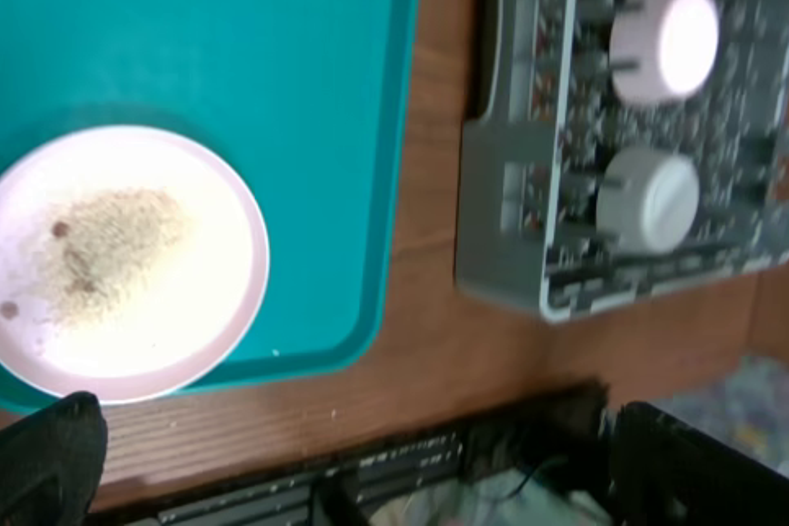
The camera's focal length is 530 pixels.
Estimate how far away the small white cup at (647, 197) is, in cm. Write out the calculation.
Actual size ≈ 10.3 cm
Edge pixels: (645, 252), (650, 149)
Size in pixels = √((650 − 645)² + (252 − 149)²) = 103 px
Depth = focal length × actual size ÷ size in pixels = 530 × 10.3 ÷ 103 = 53.0 cm
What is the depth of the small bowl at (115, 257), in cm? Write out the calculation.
Actual size ≈ 18.3 cm
Edge pixels: (114, 126), (114, 402)
Size in pixels = 402 − 126 = 276 px
Depth = focal length × actual size ÷ size in pixels = 530 × 18.3 ÷ 276 = 35.1 cm
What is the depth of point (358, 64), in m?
0.423
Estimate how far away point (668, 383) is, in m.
0.780
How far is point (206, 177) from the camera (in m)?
0.372
